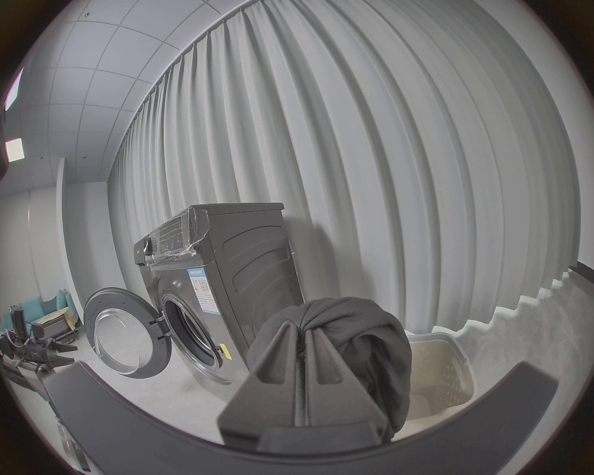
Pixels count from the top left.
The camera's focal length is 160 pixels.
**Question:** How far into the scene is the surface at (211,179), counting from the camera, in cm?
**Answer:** 100

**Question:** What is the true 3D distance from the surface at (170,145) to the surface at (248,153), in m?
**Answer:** 0.92

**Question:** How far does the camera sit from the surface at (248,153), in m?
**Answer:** 0.84

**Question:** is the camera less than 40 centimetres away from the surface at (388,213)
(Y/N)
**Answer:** N

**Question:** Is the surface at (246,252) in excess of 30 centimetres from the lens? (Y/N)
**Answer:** Y

